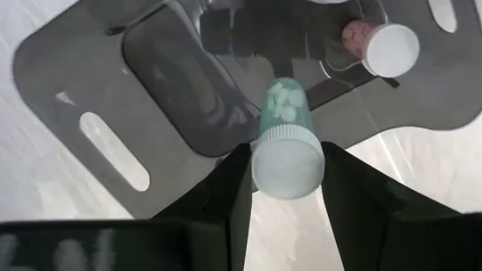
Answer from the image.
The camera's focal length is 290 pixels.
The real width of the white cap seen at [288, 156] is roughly 2.3 cm.
